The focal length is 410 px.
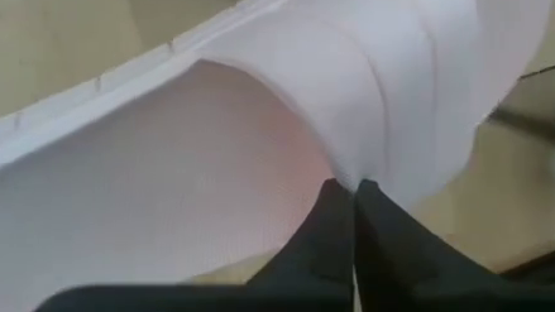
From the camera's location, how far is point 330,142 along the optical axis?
0.092 metres

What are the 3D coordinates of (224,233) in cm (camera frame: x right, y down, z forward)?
(-1.8, 2.7, 14.9)

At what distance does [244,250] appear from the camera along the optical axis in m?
0.156

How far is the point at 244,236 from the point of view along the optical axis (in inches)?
5.96

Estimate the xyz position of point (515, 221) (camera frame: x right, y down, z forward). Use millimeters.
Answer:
(202, 56, 336)

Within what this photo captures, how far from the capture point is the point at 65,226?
13.0cm

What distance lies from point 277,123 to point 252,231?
0.041m

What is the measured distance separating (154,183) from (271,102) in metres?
0.045

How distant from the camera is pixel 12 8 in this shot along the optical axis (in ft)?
0.875

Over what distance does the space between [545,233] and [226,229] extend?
1.042ft

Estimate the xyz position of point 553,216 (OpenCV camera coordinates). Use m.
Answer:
(0.238, 0.053, 0.337)

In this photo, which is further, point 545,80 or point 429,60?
point 545,80

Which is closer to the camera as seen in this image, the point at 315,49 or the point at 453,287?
the point at 453,287

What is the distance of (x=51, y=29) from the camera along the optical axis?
27.2 cm

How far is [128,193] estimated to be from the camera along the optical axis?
0.439ft

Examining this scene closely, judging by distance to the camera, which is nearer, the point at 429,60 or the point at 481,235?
the point at 429,60

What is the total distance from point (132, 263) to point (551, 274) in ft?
1.138

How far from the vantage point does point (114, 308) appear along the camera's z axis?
0.038 m

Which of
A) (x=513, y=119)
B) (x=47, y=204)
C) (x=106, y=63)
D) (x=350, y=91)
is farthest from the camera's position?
(x=513, y=119)

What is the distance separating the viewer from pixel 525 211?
1.097 feet

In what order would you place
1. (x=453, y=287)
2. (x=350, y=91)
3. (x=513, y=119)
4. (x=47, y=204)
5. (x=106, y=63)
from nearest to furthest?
(x=453, y=287)
(x=350, y=91)
(x=47, y=204)
(x=106, y=63)
(x=513, y=119)

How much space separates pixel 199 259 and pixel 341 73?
9.1 cm

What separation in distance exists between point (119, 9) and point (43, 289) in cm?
19.5
